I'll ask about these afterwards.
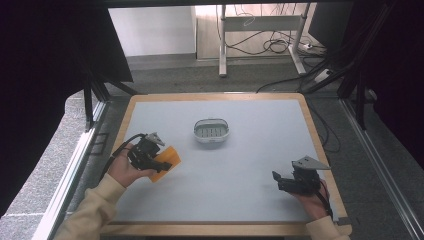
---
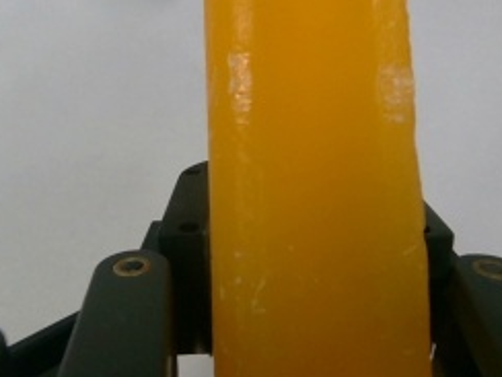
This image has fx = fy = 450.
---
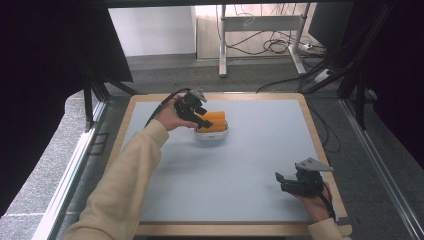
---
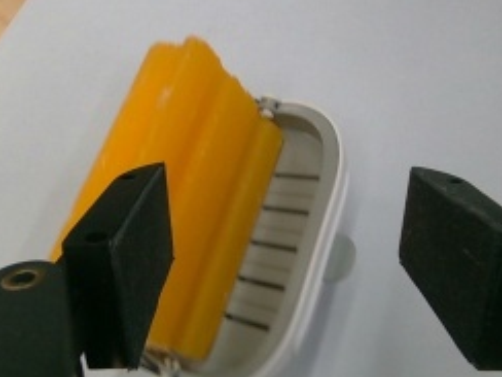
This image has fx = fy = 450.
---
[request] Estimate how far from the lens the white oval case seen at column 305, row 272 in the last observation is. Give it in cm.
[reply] I'd estimate 15.7 cm.
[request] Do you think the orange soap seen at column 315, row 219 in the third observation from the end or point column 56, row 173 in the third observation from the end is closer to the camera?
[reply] It's the orange soap seen at column 315, row 219 in the third observation from the end.
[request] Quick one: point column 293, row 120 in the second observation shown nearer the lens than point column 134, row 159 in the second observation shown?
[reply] Yes.
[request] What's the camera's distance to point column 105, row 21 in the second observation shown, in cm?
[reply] Point column 105, row 21 in the second observation shown sits about 20.7 cm away.
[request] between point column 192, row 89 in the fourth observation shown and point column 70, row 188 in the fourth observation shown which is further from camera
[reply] My answer is point column 70, row 188 in the fourth observation shown.
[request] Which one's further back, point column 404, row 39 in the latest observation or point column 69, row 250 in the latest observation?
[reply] Point column 404, row 39 in the latest observation sits farther back.
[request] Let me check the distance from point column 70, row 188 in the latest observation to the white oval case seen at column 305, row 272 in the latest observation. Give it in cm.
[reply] Around 15.1 cm, point to point.
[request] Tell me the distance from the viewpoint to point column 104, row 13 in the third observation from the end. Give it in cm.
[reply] Around 20.8 cm.
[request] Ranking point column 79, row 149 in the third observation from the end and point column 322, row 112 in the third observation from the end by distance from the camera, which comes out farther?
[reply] Point column 79, row 149 in the third observation from the end sits farther back.
